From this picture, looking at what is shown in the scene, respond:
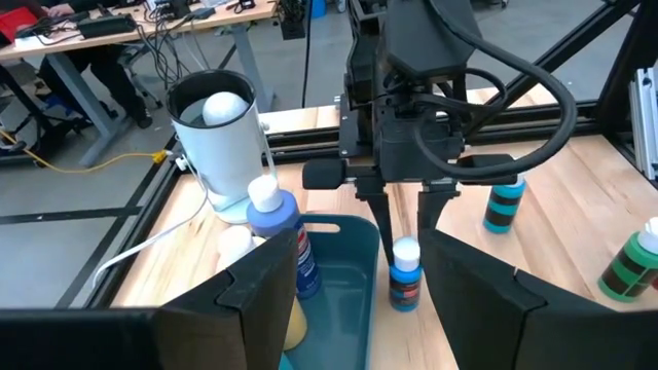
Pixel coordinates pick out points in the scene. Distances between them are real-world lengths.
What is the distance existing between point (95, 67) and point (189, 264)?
2.351 m

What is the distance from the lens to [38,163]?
7.901 feet

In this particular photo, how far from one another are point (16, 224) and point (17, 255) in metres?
0.305

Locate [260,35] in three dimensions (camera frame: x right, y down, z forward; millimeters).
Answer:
(-787, -1690, 3667)

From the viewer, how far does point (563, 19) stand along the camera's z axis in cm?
302.6

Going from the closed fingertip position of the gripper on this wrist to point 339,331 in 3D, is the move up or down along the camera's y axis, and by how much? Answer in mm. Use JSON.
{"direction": "down", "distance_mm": 137}

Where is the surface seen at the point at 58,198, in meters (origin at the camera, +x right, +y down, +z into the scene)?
(-1.738, 0.068, 2.091)

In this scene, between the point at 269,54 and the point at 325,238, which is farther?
the point at 269,54

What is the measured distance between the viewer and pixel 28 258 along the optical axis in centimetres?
175.1

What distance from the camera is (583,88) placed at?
212.6 centimetres

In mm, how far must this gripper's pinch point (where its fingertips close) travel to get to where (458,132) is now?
184

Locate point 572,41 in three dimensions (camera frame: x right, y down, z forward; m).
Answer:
(0.317, -0.193, 0.435)

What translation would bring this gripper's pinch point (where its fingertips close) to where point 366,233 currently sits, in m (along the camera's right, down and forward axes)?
(0.029, 0.032, 0.264)

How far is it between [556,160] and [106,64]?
8.406 ft

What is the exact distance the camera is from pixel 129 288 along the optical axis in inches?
17.50

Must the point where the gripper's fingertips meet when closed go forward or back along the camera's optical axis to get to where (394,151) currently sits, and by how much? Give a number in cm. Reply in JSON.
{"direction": "forward", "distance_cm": 14.1}

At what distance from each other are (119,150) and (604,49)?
3.654 m

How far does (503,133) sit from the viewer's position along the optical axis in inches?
21.31

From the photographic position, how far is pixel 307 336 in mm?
363

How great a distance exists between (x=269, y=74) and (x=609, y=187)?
110.24 inches

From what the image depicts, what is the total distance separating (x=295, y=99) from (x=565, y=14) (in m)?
2.691

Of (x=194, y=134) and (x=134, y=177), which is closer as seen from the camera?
(x=194, y=134)

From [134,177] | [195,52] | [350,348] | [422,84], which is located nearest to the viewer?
[422,84]

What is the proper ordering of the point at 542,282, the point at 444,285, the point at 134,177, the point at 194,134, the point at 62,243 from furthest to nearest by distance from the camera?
the point at 134,177, the point at 62,243, the point at 194,134, the point at 444,285, the point at 542,282

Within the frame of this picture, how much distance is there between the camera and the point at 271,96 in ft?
8.554

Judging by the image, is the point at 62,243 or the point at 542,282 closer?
the point at 542,282

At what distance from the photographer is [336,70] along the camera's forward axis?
2.828 m
